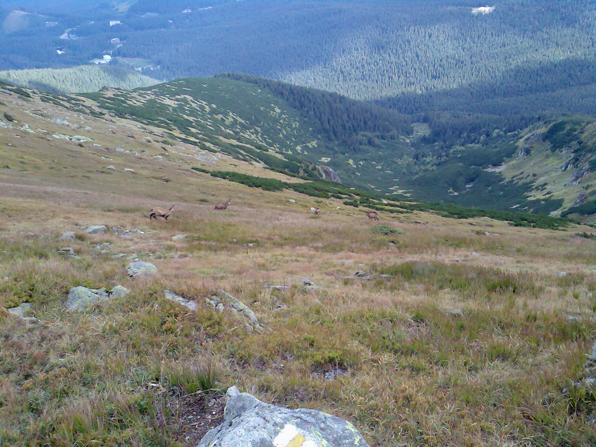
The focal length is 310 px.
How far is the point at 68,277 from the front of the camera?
23.9 ft

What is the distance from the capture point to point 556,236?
101ft

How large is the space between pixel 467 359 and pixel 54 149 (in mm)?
45028

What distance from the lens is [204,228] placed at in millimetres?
18688

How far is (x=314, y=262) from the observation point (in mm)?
12695

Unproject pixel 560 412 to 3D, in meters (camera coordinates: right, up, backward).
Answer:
(2.94, -2.12, -3.51)

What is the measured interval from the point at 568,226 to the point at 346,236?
5008 centimetres

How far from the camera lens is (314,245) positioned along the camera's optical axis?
55.2 feet

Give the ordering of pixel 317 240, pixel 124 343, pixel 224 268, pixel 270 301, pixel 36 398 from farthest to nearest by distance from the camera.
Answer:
1. pixel 317 240
2. pixel 224 268
3. pixel 270 301
4. pixel 124 343
5. pixel 36 398

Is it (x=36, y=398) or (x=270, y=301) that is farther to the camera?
(x=270, y=301)

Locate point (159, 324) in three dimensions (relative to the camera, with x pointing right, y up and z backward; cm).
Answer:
(-244, -178, -551)

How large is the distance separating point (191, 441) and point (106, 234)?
13520mm

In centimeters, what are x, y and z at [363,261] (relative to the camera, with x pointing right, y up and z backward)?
(272, -158, -1300)

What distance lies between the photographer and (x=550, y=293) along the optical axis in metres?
8.38

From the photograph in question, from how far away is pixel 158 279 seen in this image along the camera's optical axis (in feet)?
25.6

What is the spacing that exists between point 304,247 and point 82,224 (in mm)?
11177

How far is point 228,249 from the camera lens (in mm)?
14570

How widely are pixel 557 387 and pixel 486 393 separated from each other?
0.86 m

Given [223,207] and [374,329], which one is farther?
[223,207]

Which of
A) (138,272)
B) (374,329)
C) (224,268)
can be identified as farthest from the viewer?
(224,268)

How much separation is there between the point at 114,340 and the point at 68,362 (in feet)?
2.20

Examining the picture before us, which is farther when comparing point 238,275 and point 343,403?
point 238,275

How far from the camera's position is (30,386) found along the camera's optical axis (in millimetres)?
3936
